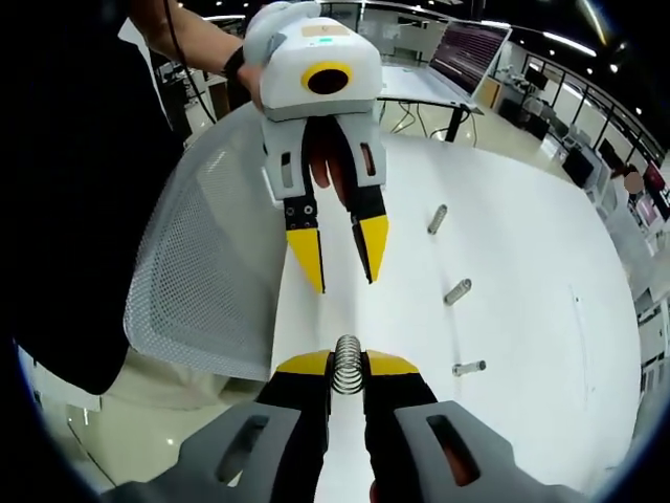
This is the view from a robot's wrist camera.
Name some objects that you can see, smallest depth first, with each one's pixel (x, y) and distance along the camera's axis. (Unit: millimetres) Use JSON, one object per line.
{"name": "gray mesh chair", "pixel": [203, 296], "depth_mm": 197}
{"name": "small metal cylinder", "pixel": [458, 370], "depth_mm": 219}
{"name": "small metal cylinder", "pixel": [464, 286], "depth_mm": 231}
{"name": "small metal cylinder", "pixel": [432, 228], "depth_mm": 330}
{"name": "white desk", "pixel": [400, 83], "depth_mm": 420}

